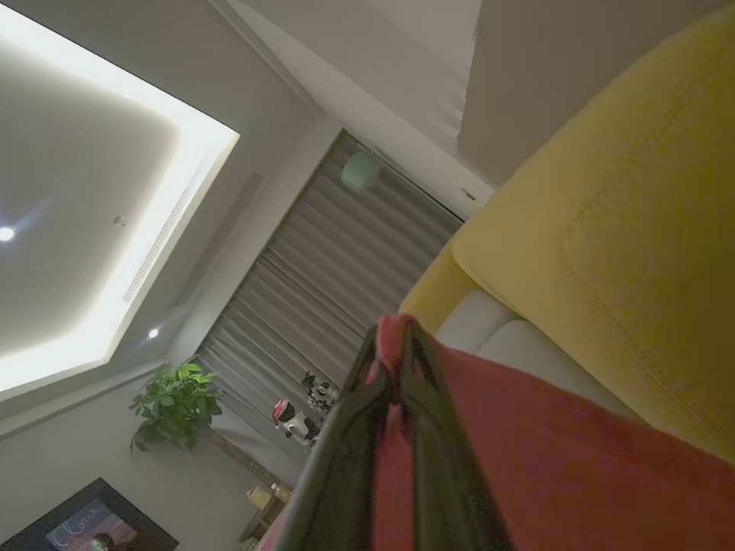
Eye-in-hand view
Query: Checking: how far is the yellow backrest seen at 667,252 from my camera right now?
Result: From the look of it, the yellow backrest seen at 667,252 is 0.23 m from the camera.
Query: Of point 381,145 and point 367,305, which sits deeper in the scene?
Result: Between point 381,145 and point 367,305, the one lying at greater depth is point 367,305.
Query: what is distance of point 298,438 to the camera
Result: The z-distance from the camera to point 298,438 is 3.46 m.
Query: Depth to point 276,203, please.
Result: Point 276,203 appears at a camera distance of 3.70 m.
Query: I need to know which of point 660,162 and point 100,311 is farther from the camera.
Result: Of the two, point 660,162 and point 100,311, the farther is point 100,311.
